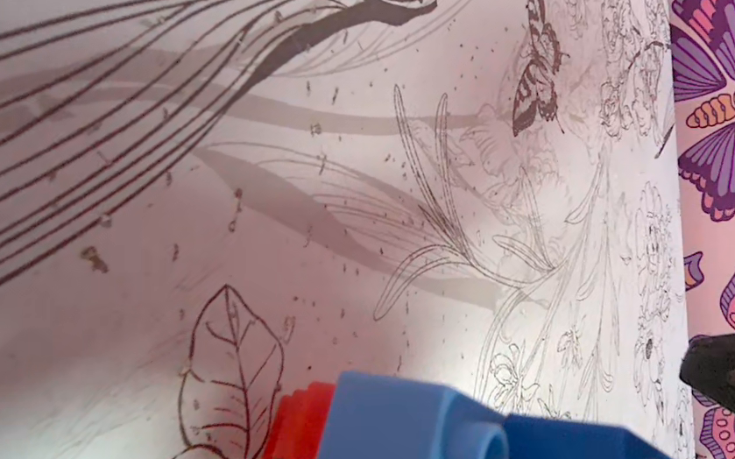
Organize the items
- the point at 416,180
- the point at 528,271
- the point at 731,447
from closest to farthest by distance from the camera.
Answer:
the point at 416,180 < the point at 528,271 < the point at 731,447

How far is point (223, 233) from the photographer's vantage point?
15.2cm

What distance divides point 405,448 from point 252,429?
0.084 m

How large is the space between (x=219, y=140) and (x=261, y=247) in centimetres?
2.7

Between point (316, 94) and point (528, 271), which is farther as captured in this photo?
point (528, 271)

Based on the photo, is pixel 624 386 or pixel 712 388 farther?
pixel 624 386

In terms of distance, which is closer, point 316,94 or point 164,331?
point 164,331

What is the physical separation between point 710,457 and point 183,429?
0.709 metres

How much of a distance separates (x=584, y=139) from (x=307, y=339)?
0.242 m

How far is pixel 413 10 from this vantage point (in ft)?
0.681

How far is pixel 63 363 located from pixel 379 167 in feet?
0.325

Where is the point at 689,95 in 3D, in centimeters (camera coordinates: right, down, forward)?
(36.3, -14.2, 59.8)

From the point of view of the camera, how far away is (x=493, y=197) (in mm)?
254

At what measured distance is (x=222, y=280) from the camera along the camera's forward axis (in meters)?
0.151

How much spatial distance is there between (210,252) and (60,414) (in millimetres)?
40

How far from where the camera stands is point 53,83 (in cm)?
12.3

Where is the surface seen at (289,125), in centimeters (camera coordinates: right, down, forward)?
(-1.9, -2.7, 16.6)

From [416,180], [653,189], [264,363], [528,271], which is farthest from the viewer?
[653,189]

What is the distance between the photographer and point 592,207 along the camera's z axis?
35.5cm

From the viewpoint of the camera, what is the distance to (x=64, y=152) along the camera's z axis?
12.5 centimetres

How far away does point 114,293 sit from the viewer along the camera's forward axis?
0.436 feet

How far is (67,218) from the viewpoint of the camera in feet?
0.412

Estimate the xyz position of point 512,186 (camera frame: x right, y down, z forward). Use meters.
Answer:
(0.068, -0.019, 0.267)
